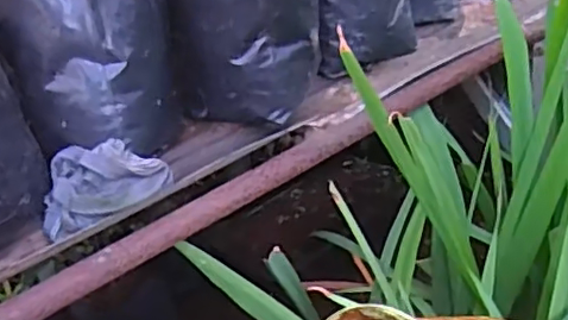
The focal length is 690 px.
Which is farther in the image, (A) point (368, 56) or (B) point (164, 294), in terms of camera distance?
(B) point (164, 294)

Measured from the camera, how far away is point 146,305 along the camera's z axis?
1316 millimetres

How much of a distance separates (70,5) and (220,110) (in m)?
0.187

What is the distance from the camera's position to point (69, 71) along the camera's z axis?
1.861ft

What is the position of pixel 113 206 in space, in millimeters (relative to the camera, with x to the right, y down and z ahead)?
(-145, 39, 573)

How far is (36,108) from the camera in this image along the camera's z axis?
58.2cm

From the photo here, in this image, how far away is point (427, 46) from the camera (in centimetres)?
85.3

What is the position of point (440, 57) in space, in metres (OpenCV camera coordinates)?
(0.186, -0.122, 0.839)

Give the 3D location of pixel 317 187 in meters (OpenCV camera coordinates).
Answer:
(0.081, 0.067, 1.679)

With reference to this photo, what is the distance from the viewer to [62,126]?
0.584 metres

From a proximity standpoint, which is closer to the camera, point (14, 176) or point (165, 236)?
point (14, 176)

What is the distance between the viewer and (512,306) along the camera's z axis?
813 millimetres

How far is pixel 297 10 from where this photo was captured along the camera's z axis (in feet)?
2.176

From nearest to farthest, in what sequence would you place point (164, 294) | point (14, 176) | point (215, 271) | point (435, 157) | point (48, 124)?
point (14, 176), point (48, 124), point (215, 271), point (435, 157), point (164, 294)

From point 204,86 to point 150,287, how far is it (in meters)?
0.733

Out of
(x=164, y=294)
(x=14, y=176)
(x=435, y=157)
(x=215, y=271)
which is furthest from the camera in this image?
(x=164, y=294)

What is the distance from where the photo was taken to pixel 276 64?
26.26 inches

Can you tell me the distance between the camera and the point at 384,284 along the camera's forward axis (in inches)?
28.64

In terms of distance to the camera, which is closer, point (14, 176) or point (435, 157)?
point (14, 176)

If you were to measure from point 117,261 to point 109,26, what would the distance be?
0.196 meters

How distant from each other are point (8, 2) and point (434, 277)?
0.556 metres

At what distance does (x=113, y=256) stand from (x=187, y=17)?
0.792 feet

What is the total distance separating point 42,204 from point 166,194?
107mm
